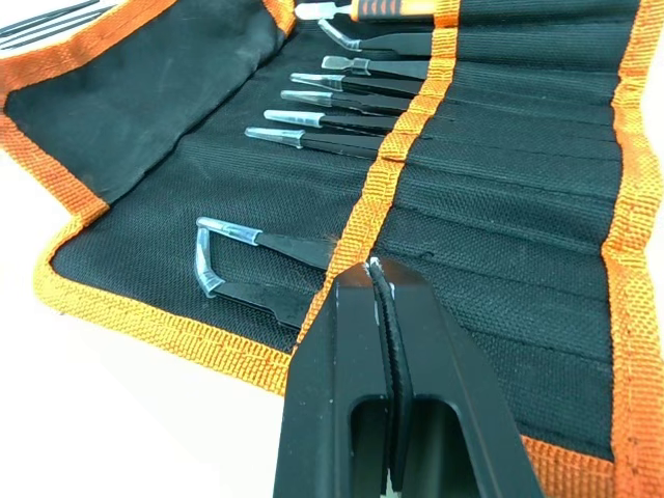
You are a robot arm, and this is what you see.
> From where the camera is, is the spot at pixel [406, 378] the more distant one compared to the spot at pixel [336, 34]?
A) Yes
B) No
B
> Where along the depth axis is the spot at pixel [575, 102], counting from the camera?
A) 7.5 cm
B) 15.0 cm
B
> From the camera, how far is the spot at pixel [564, 193]?
A) 6.0 cm
B) 11.4 cm
C) 1.7 cm
D) 3.1 cm
B
> Estimate how far the spot at pixel [564, 193] lies from the spot at pixel [498, 339] in the physical scene.
A) 8.0 cm
B) 3.0 cm
C) 4.9 cm
D) 13.1 cm
C
> Let me know whether the spot at pixel [498, 339] is farther from the camera than 5 cm.
A) No
B) Yes
B
> What's the camera depth reading for the spot at pixel [558, 431]?
A) 4.0 cm
B) 8.2 cm
B
